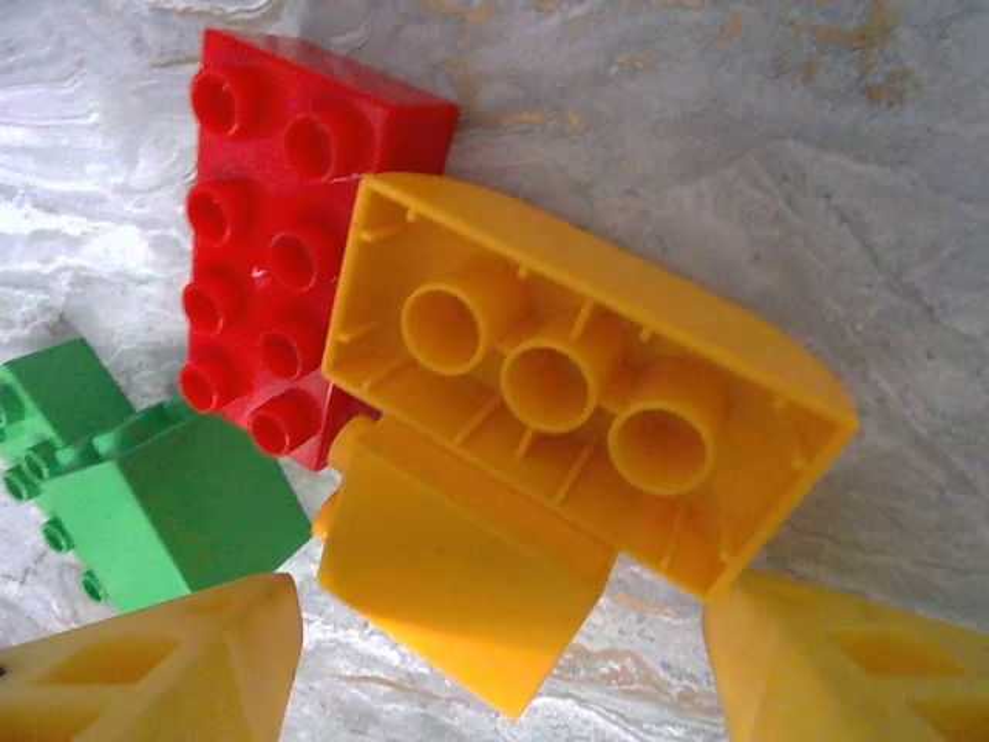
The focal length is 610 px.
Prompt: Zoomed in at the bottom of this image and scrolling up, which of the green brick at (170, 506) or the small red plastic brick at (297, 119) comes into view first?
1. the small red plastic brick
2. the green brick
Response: 2.

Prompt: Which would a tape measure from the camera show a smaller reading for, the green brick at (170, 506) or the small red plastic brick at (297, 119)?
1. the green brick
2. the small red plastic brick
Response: 2.

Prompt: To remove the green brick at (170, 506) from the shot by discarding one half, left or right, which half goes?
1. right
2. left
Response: 2.

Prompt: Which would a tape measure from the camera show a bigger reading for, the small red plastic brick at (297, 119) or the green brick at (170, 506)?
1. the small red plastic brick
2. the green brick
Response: 2.

